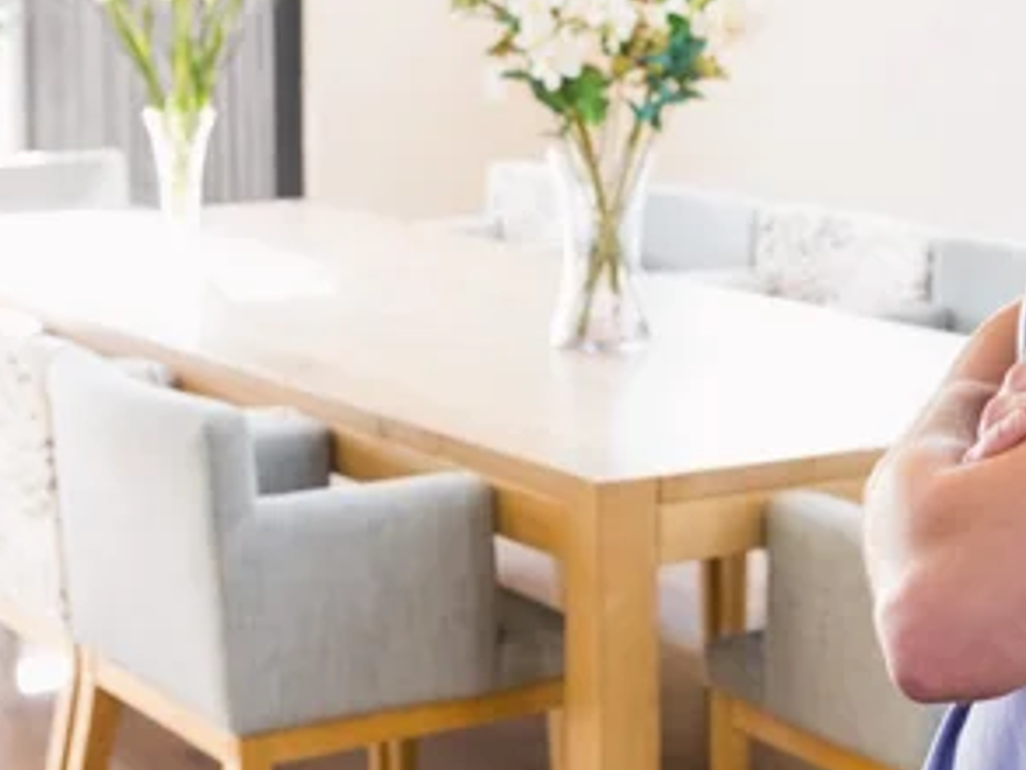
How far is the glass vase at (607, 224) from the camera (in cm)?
396.1
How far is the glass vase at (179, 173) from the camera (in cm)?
518.0
